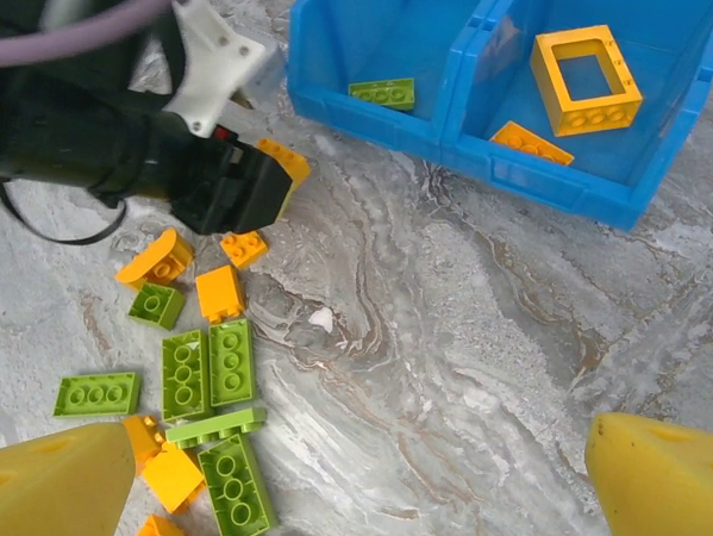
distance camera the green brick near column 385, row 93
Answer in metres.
The green brick near column 385, row 93 lies at roughly 0.452 metres from the camera.
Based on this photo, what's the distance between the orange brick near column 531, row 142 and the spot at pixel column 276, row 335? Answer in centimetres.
distance from the orange brick near column 531, row 142 to the spot at pixel column 276, row 335 is roughly 26.6 centimetres
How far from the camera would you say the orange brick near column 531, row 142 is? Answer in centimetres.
Looking through the camera, the orange brick near column 531, row 142 is about 39.1 centimetres away.
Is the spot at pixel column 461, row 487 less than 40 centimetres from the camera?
yes
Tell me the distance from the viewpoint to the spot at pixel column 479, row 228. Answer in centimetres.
The depth of the spot at pixel column 479, row 228 is 38.9 centimetres.
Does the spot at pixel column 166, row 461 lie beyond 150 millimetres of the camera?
yes
